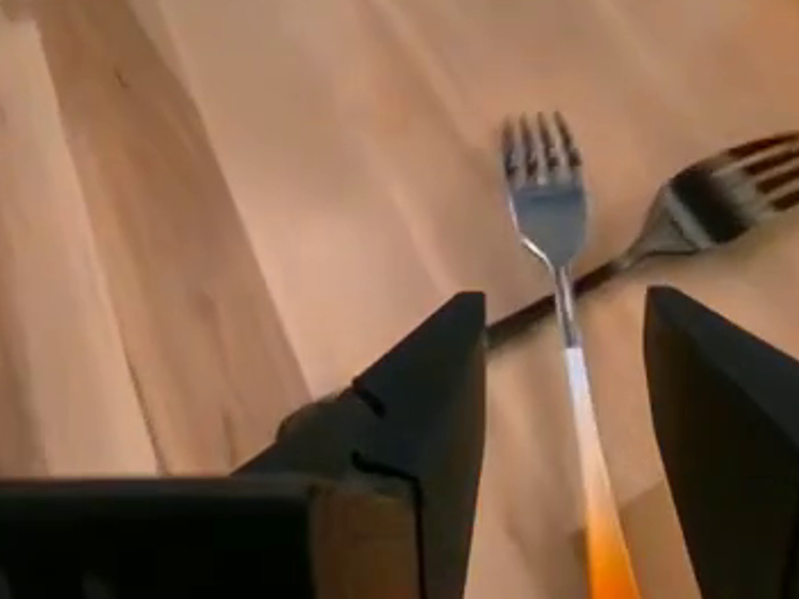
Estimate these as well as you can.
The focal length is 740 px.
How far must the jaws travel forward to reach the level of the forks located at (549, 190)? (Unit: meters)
roughly 0.102 meters
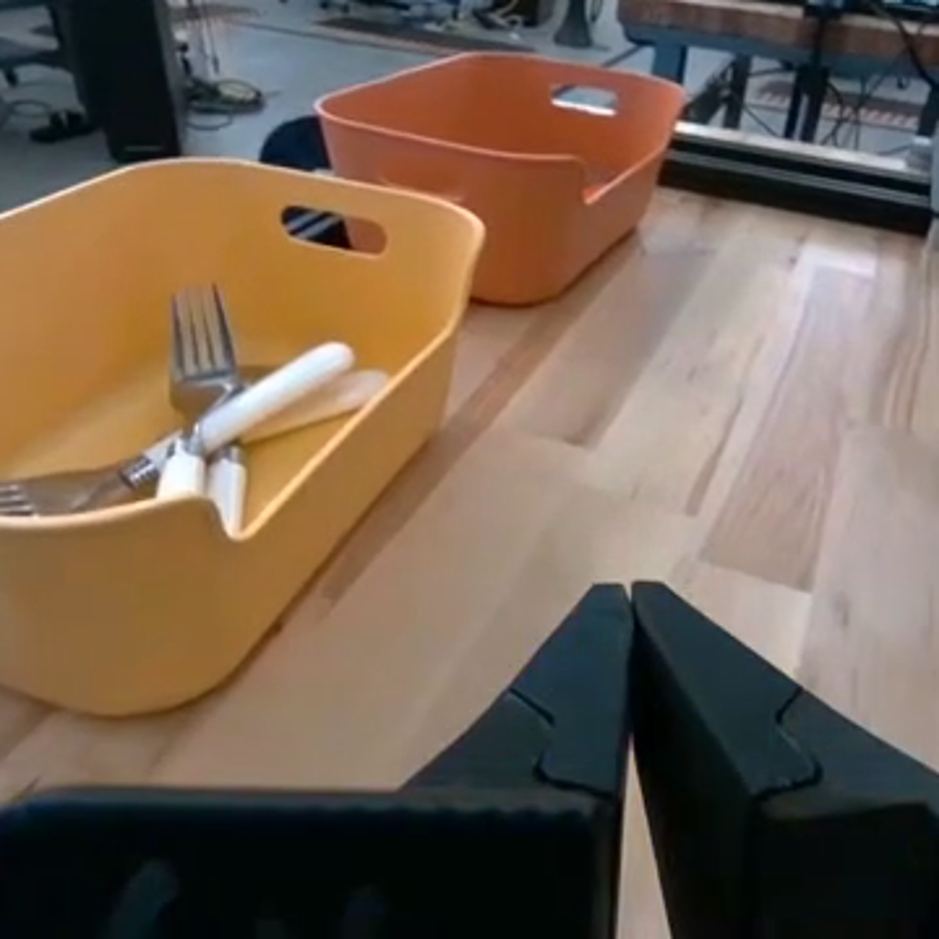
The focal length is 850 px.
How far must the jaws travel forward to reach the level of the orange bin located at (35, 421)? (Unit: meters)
roughly 0.185 meters
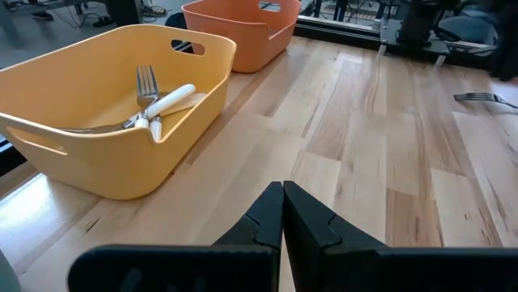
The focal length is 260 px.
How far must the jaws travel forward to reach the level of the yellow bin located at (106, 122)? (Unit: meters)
roughly 0.186 meters
